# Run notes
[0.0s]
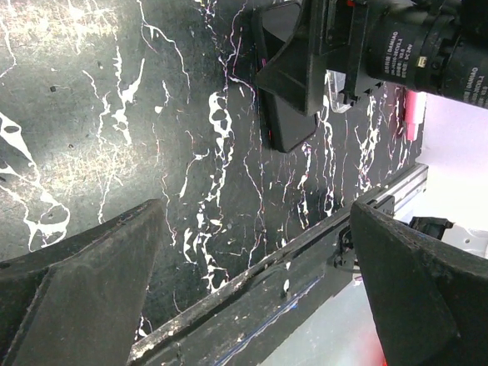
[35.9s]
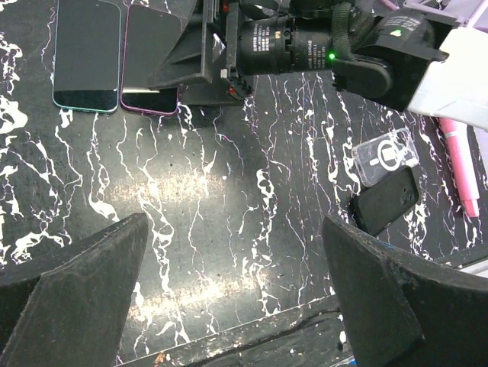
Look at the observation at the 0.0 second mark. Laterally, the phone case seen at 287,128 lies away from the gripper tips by 0.03 m to the right.
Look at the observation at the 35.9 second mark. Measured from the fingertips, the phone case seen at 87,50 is 0.34 m away.
